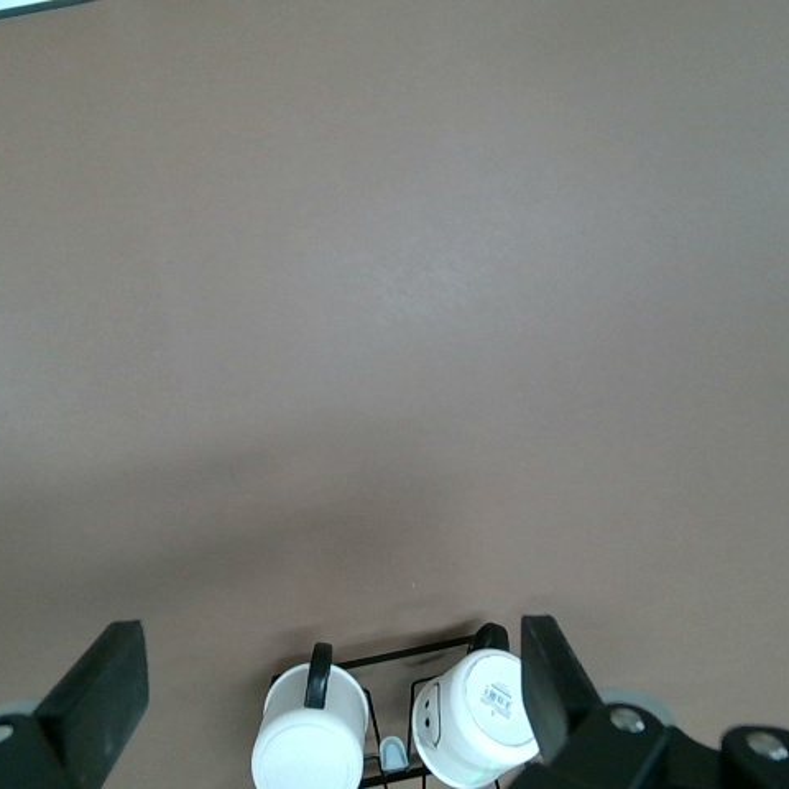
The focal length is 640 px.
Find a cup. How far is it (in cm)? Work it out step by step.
Pixel: (316, 707)
Edges: (263, 712), (366, 724)
Size in pixels = √((366 − 263)² + (724 − 712)²) = 104 px
Real size ≈ 8.7 cm
Depth = focal length × real size ÷ size in pixels = 640 × 8.7 ÷ 104 = 53.5 cm
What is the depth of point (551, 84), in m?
0.58
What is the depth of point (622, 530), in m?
0.62
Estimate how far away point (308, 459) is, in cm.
60.8
